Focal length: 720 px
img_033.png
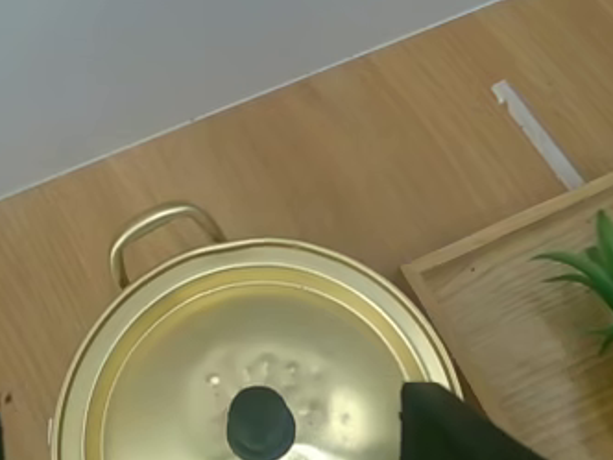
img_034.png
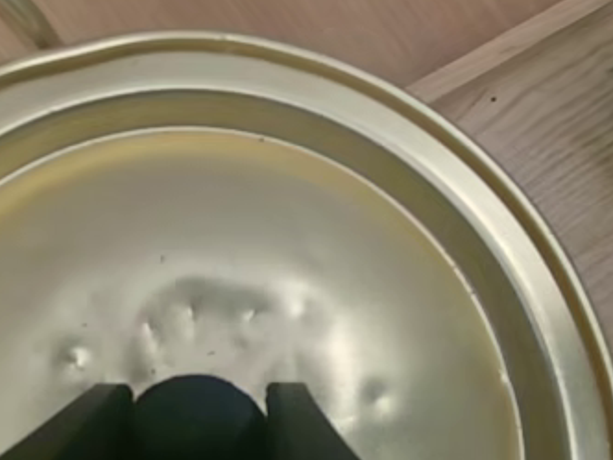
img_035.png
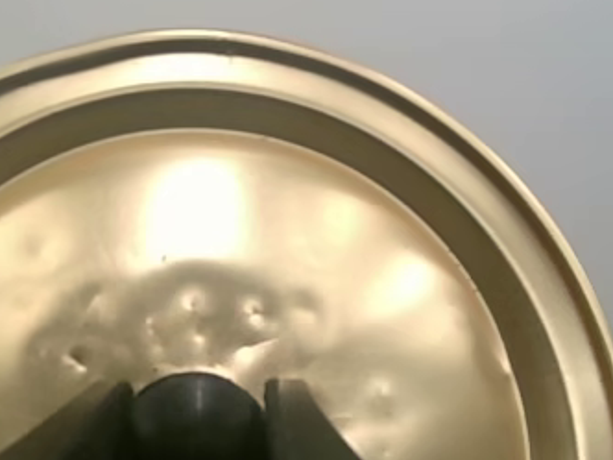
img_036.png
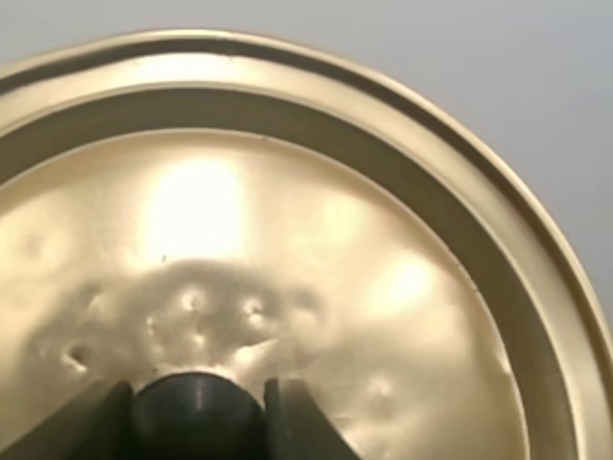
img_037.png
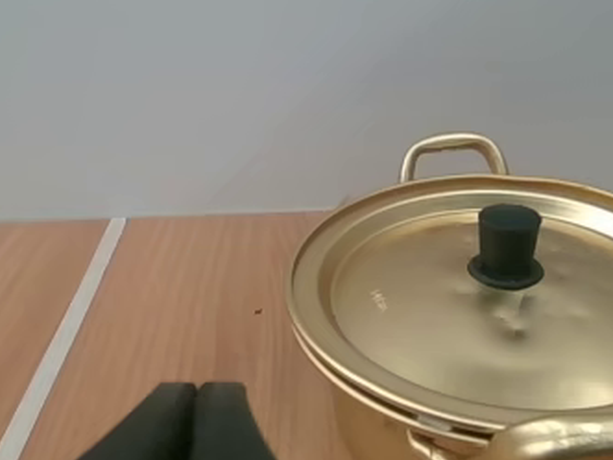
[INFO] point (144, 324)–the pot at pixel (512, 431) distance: 235 mm
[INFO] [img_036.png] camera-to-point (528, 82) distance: 335 mm
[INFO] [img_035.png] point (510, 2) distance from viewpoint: 254 mm
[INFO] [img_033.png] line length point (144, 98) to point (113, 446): 197 mm
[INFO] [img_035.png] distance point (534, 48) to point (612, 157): 45 mm
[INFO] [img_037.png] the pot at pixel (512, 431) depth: 208 mm
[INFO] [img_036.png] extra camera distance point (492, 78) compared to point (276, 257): 185 mm
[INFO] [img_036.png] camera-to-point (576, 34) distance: 335 mm
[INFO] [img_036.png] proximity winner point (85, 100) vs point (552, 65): Point (85, 100)
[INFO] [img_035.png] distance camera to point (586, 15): 256 mm
